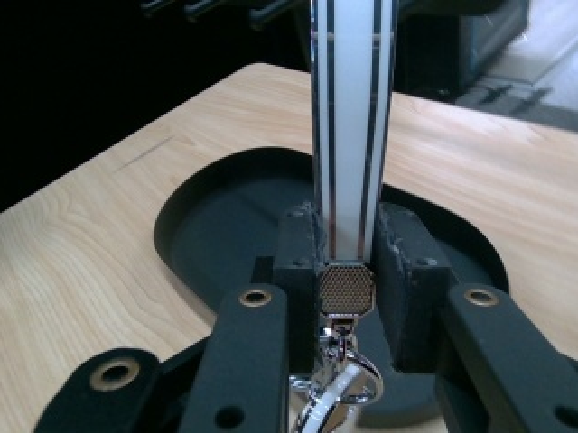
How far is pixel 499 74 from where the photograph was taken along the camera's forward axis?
1615 millimetres

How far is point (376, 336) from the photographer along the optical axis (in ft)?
0.80

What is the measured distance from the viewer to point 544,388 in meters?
0.05

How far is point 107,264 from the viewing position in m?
0.38

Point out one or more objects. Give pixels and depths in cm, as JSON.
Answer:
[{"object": "lanyard", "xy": [351, 136], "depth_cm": 8.4}]

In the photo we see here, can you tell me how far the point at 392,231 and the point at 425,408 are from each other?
15.4 centimetres

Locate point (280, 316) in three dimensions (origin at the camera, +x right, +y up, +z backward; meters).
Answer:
(-0.001, -0.017, -0.065)

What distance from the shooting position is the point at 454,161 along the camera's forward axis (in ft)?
1.12

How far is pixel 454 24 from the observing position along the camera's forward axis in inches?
53.66

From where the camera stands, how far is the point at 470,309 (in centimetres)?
6.5

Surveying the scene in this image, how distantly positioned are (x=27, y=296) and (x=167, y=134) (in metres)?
0.26

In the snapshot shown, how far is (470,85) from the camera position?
1.61 metres

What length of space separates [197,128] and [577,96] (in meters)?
1.50

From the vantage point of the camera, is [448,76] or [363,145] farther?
[448,76]

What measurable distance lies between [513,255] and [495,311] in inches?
8.91

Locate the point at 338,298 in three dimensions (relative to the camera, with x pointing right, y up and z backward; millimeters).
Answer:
(12, -20, -97)

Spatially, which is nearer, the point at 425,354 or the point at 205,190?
the point at 425,354

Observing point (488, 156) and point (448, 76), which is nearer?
point (488, 156)
